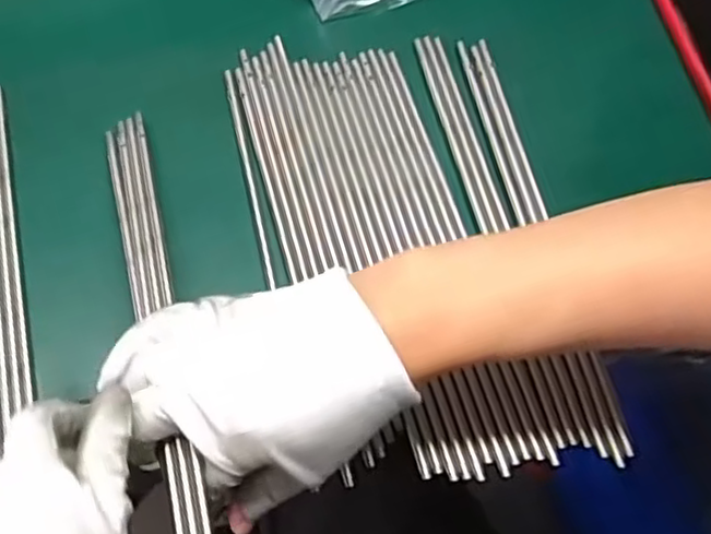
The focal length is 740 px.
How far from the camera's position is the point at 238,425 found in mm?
300

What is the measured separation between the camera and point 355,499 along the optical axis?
519mm

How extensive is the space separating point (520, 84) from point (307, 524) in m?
0.376

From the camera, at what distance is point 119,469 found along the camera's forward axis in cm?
27.9

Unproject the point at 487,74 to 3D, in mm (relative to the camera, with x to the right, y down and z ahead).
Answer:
(75, -118, 480)

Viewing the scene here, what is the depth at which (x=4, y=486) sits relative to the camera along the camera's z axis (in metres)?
0.262

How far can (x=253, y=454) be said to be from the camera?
305mm

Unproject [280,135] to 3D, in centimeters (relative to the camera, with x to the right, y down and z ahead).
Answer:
(-4.7, -7.9, 44.3)

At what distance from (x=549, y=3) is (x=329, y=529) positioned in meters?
0.418

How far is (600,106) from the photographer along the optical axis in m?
0.604

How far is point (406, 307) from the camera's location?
0.318 m

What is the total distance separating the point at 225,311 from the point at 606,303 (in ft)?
0.496

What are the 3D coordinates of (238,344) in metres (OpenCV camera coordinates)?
(-0.052, 0.033, 0.318)

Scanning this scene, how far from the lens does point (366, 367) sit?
311 millimetres

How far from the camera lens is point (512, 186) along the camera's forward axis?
0.451m

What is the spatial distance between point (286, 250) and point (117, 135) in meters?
0.123

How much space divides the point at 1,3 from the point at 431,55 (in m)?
0.310
